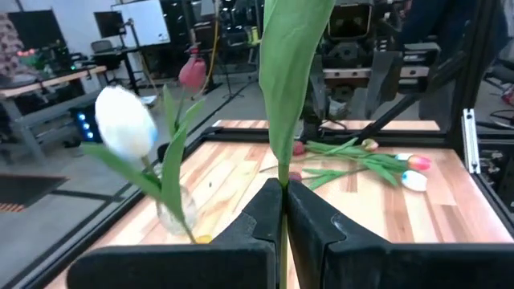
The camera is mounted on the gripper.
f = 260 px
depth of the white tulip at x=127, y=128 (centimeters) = 15.8
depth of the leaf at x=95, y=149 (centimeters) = 16.7
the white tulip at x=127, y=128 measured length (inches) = 1.9
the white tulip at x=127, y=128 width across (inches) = 1.2
